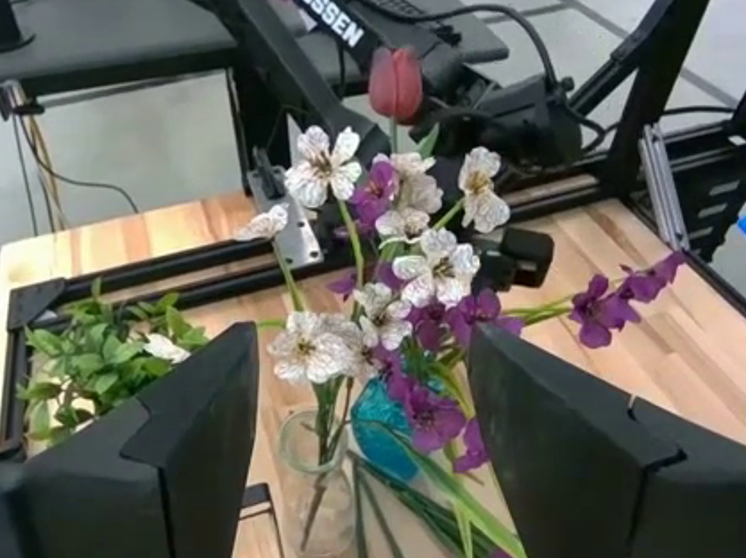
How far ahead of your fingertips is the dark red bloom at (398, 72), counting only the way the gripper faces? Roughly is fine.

396 mm.

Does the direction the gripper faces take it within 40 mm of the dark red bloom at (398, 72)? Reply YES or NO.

NO.

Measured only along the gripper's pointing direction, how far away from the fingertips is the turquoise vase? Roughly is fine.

310 mm.

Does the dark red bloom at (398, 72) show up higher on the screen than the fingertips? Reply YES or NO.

YES.

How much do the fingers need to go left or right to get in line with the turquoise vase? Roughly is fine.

48 mm right.

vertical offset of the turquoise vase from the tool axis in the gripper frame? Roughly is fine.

280 mm down.

